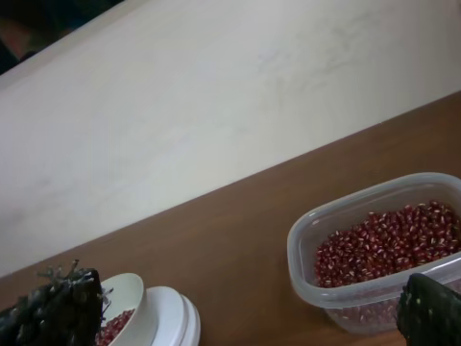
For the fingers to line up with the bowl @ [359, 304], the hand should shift 72 mm right.
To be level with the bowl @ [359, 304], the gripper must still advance 88 mm.
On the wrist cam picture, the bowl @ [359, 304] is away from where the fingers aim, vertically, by 103 mm down.
